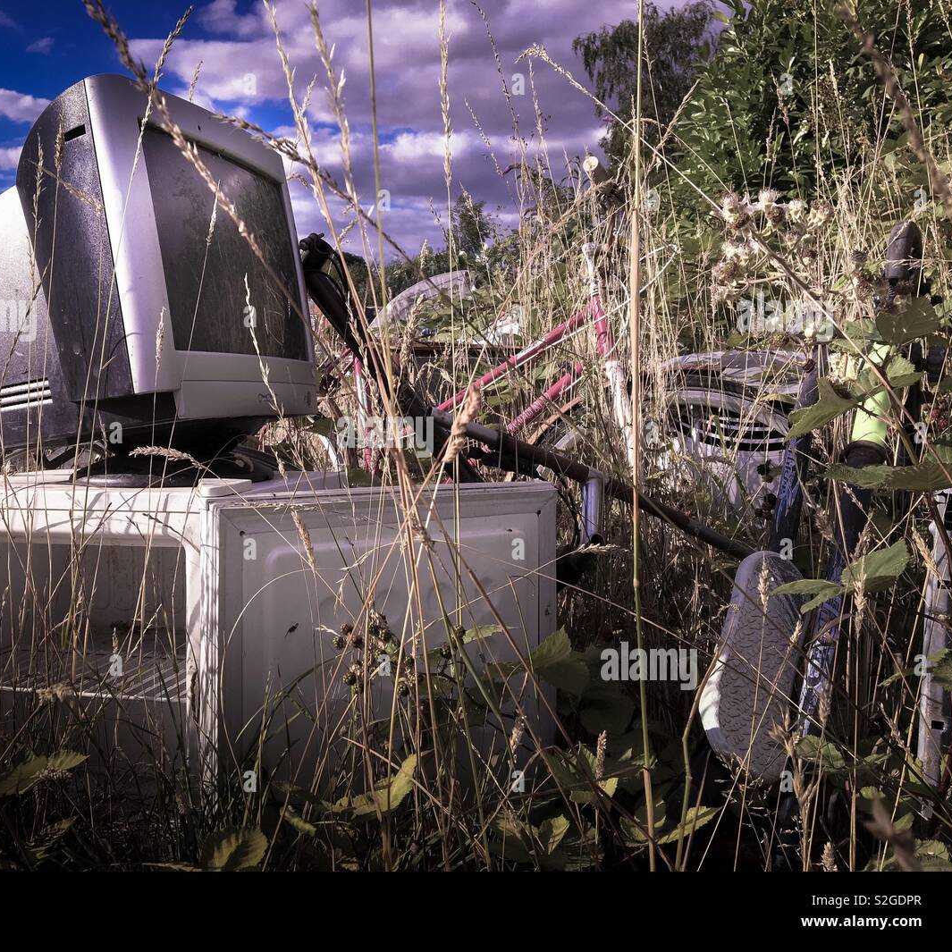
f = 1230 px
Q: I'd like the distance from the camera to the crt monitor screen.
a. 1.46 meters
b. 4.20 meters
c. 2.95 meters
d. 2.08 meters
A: a
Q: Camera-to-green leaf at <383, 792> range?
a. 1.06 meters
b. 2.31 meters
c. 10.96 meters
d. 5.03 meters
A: a
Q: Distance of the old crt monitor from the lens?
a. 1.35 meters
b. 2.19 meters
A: a
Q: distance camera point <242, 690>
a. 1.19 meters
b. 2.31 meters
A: a
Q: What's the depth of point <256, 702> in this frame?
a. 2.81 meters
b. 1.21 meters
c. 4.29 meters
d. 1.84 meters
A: b
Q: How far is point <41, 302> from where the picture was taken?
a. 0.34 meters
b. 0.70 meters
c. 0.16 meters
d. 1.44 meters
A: d
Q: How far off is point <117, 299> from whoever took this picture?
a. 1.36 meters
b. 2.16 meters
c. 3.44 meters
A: a
